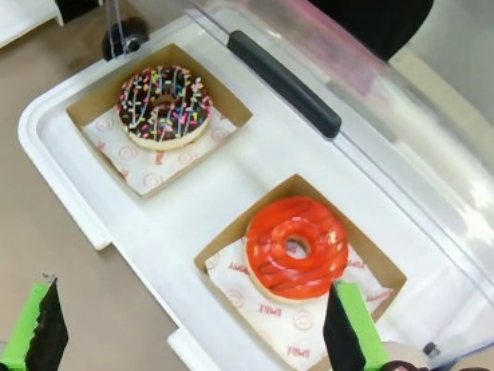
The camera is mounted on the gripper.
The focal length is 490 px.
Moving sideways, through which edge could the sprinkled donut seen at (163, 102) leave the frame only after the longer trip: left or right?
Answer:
Right
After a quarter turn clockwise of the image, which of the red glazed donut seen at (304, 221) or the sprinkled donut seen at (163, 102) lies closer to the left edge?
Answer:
The red glazed donut
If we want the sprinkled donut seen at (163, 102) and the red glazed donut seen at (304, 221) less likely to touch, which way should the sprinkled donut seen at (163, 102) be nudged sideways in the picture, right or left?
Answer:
Left
